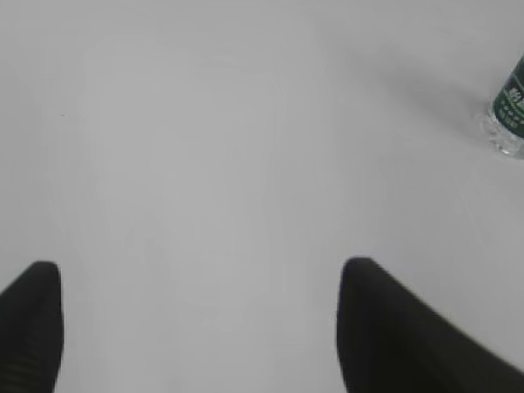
* **the bottle at (x=522, y=123) separation from fingertips:** 37 cm
